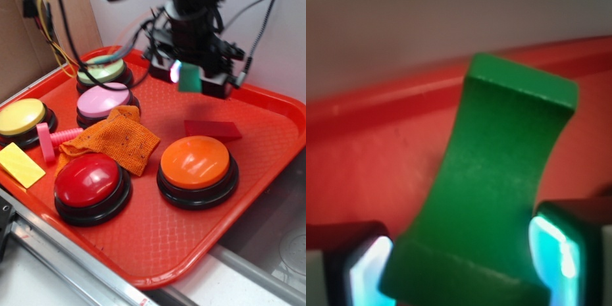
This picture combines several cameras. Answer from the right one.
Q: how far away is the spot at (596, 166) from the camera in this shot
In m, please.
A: About 0.146 metres
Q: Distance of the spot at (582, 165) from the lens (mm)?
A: About 145 millimetres
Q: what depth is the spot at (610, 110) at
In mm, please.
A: About 161 millimetres
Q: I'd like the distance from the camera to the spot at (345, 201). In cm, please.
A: About 12.0 centimetres
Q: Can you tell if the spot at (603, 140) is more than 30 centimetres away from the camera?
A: No
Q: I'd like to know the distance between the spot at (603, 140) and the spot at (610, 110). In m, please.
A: About 0.028 metres
